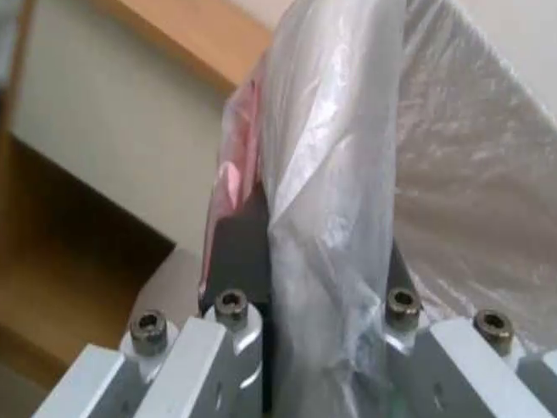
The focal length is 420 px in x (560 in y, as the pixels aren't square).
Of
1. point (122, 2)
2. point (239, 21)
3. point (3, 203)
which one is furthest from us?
point (239, 21)

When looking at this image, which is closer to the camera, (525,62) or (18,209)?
(18,209)

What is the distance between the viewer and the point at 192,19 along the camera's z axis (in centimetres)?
47.4

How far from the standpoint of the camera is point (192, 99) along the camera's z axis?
418mm

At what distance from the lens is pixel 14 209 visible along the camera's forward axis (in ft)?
1.714

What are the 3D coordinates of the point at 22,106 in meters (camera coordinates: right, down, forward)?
(-0.279, -0.084, 0.438)

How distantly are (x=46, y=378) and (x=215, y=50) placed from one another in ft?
1.459

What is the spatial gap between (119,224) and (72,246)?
104mm

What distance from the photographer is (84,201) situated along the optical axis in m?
0.752

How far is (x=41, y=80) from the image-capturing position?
0.425 m

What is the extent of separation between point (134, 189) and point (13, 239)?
0.233m

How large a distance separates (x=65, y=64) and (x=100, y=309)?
0.346 m

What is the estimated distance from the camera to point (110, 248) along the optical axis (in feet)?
2.486

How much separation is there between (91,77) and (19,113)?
96mm

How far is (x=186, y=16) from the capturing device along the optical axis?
469 mm

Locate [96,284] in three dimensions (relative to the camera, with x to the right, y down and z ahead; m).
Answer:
(-0.307, 0.095, 0.689)

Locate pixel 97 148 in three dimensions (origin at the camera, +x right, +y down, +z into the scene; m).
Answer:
(-0.198, -0.050, 0.448)

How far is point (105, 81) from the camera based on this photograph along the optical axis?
16.52 inches

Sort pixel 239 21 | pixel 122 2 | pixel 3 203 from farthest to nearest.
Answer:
pixel 239 21, pixel 3 203, pixel 122 2

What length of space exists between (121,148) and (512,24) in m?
0.637

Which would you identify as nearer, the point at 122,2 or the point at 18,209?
the point at 122,2

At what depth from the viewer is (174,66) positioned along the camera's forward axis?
406mm

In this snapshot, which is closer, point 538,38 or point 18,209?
point 18,209
